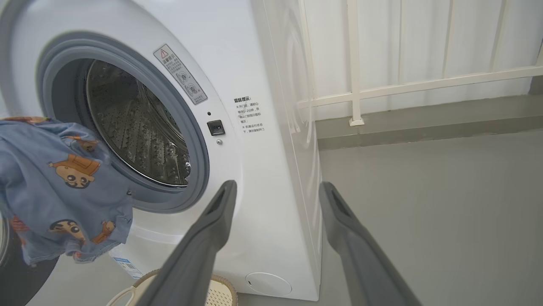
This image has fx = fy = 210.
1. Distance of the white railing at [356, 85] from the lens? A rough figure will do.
roughly 921 mm
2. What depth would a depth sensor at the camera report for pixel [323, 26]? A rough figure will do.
roughly 856 mm
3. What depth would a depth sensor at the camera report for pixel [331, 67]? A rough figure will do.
roughly 931 mm
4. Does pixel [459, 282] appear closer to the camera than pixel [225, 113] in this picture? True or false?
false
